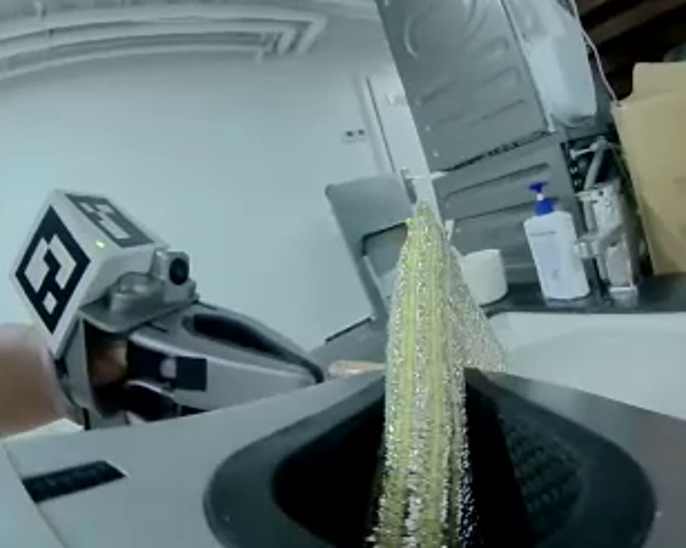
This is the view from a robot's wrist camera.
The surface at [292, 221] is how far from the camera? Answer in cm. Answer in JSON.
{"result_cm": 239.1}

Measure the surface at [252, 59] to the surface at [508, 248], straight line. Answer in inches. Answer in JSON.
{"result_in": 92.5}

